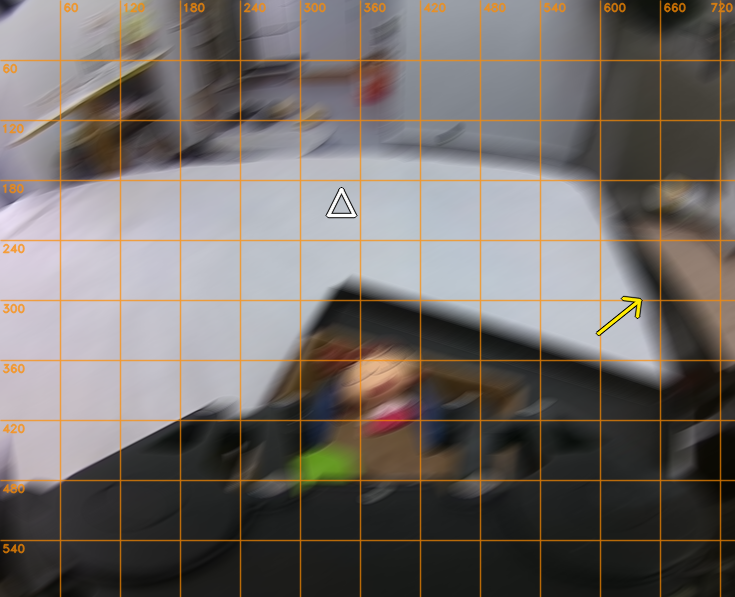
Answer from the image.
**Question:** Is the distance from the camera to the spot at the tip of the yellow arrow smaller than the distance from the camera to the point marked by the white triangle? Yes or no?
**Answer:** yes

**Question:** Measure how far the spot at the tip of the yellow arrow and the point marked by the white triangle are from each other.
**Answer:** It's about 47.5 cm.

